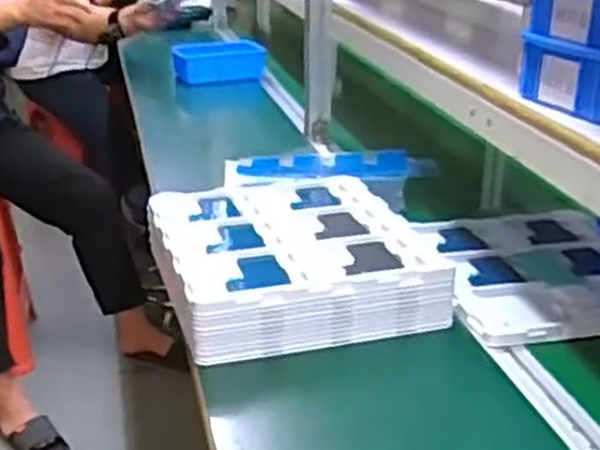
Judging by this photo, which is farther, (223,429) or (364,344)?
(364,344)

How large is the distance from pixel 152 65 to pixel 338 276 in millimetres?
1809

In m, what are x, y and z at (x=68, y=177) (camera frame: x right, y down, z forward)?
(-0.567, -0.108, 2.108)

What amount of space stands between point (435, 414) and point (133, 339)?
1484 mm

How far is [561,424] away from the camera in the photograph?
0.734 metres

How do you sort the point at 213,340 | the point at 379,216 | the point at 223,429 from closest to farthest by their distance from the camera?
1. the point at 223,429
2. the point at 213,340
3. the point at 379,216

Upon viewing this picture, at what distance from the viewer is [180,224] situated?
969mm

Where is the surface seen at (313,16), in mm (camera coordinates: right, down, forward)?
(21, -329, 1435)

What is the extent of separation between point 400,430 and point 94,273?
151.5 cm

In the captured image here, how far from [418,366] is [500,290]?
0.169m

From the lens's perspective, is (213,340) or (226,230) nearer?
(213,340)

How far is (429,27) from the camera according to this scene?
1.925m

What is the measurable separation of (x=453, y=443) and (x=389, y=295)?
0.635 ft

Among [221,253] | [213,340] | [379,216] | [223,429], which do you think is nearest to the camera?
[223,429]

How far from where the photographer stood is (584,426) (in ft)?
2.385

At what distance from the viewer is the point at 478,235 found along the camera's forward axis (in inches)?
43.63

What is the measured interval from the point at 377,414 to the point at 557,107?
0.334 meters

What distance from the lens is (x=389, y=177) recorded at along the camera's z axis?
1.189 meters

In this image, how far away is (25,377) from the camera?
2.043 metres

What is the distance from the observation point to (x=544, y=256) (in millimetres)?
1035

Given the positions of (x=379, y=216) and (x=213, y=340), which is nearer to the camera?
(x=213, y=340)

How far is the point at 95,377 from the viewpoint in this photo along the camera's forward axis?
2.072 meters

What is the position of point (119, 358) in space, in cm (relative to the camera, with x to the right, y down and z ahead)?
(-46.0, 34.4, 213.7)
